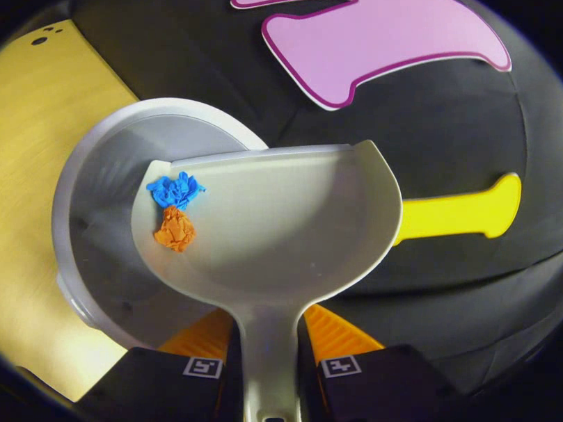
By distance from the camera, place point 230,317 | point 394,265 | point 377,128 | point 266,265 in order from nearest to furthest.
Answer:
point 230,317 < point 266,265 < point 377,128 < point 394,265

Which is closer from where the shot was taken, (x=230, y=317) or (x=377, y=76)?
(x=230, y=317)

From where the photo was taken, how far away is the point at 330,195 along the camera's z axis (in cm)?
17.7

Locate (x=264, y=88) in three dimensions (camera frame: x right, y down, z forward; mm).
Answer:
(-17, -155, 213)

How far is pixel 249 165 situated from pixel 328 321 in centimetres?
14.6

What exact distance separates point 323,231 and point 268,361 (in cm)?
11.2

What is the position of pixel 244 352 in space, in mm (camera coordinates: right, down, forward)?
(-16, 75, 83)

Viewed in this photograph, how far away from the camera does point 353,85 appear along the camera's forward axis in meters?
0.183

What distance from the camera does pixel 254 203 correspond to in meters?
0.174

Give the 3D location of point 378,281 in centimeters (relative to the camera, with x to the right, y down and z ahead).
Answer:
(21.0, 17.0, 42.1)

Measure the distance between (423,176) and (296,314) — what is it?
0.232 metres

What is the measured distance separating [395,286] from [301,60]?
47.8cm

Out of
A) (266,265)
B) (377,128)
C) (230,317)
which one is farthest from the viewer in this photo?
(377,128)

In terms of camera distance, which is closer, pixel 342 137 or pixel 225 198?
pixel 225 198

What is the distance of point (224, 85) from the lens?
0.221 metres

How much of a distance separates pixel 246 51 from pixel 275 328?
0.911ft

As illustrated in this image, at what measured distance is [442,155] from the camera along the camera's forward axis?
0.197 meters

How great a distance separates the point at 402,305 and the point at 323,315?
400mm

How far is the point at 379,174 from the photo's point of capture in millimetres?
165

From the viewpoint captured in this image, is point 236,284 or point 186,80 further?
point 186,80

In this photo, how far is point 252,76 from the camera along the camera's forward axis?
8.00 inches

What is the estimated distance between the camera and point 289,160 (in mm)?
183

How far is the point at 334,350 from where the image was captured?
8.0 centimetres
